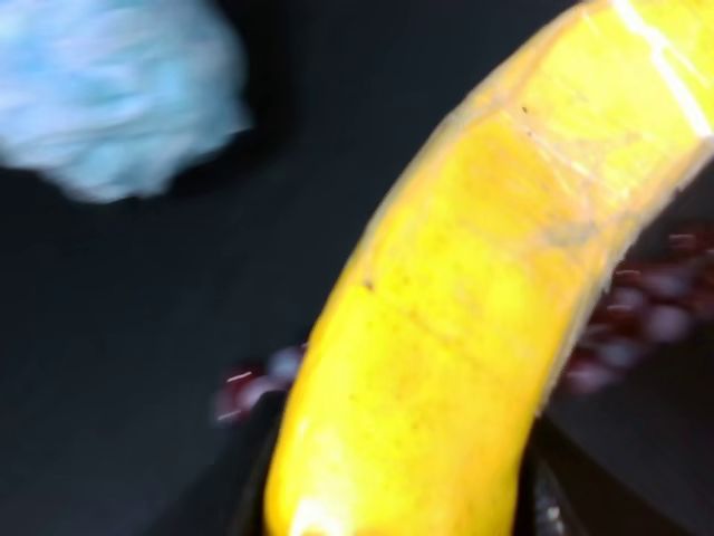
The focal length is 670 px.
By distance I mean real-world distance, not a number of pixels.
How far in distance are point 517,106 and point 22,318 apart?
13.24 inches

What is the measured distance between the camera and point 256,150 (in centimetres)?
35.1

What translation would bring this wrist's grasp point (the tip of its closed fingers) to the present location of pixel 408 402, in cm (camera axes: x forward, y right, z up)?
(-4.9, 0.2, 1.6)

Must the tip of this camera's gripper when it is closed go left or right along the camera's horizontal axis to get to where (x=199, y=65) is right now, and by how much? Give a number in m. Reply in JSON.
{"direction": "left", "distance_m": 0.074}

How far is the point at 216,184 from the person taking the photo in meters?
0.350

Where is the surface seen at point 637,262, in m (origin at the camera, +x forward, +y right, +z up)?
(0.305, 0.123, 0.004)

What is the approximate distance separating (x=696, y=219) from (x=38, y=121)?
0.967 feet

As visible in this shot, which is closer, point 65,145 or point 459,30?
point 65,145

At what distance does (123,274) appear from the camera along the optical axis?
0.351 metres

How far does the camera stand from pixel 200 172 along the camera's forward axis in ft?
1.157

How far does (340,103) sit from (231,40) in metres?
0.063

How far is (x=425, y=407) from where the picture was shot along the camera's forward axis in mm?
75

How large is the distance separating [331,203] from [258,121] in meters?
0.061

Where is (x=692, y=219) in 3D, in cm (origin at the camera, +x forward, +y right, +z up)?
(31.6, 15.2, 2.4)

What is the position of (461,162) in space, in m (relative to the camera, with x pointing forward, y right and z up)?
(0.084, 0.012, 0.014)

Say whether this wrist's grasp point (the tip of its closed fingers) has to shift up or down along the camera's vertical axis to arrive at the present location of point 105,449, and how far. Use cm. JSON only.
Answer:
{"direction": "down", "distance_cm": 5.8}

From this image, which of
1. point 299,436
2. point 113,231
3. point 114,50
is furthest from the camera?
point 113,231

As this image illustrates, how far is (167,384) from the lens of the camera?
340 millimetres

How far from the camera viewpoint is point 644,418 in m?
0.314

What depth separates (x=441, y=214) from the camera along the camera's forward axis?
81 millimetres

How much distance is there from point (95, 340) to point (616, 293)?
9.99 inches

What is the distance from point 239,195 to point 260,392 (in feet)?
0.354

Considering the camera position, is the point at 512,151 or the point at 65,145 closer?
the point at 512,151

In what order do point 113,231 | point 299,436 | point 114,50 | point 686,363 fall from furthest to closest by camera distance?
point 113,231 > point 686,363 > point 114,50 > point 299,436

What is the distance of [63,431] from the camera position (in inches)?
13.56

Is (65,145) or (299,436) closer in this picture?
(299,436)

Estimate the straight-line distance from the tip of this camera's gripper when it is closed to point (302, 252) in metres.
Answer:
0.220
